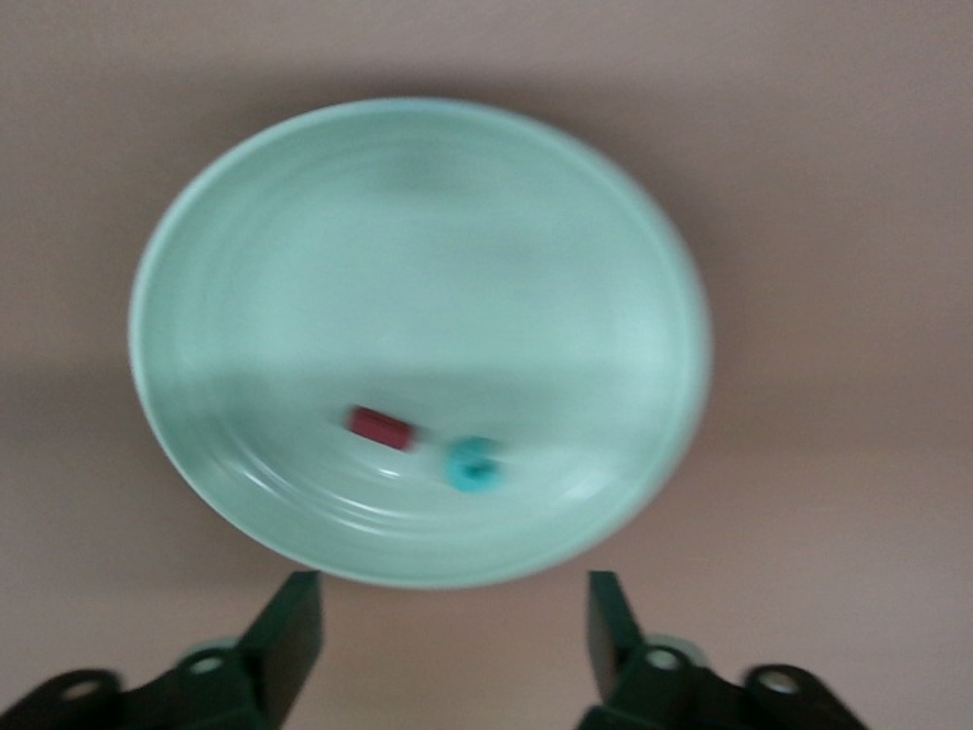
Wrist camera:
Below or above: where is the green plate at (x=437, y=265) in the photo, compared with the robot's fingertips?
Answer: above
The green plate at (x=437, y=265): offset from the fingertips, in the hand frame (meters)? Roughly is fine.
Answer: left by 0.01 meters, up by 0.10 meters, forward by 0.06 meters
